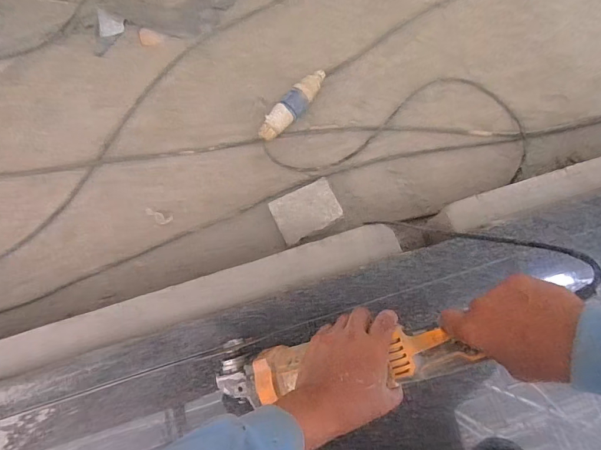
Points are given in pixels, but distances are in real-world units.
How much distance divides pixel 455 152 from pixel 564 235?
0.288 m

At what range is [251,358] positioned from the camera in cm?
45.7

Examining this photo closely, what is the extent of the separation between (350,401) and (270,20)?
0.855 metres

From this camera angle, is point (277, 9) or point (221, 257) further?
point (277, 9)

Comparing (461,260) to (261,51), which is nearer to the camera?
(461,260)

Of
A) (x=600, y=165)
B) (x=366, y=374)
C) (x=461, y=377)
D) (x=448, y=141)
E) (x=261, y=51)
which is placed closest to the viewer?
(x=366, y=374)

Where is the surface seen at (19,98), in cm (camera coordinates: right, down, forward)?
(-64.4, -28.9, 86.2)

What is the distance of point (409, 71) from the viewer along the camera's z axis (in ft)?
2.760

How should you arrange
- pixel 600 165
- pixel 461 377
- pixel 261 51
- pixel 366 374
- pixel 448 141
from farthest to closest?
pixel 261 51 > pixel 448 141 > pixel 600 165 > pixel 461 377 > pixel 366 374

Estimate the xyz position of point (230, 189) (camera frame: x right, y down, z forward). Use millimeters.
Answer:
(-148, -74, 801)

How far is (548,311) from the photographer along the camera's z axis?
0.302 meters

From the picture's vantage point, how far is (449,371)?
0.374m

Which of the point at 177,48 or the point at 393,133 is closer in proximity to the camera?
the point at 393,133

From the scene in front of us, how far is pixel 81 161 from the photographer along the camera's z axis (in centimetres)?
81.6

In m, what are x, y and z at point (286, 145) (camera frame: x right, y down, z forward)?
(-0.030, -0.170, 0.807)

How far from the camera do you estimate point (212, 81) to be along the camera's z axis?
2.791 ft

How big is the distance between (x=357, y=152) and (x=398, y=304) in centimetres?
37.5

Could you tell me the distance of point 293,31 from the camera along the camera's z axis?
88.5 centimetres

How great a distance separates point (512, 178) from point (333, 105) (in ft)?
1.321

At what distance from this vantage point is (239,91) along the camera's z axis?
84.6cm

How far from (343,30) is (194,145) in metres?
0.438

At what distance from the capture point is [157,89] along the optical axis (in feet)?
2.824

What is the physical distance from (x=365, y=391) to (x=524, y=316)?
0.155 m
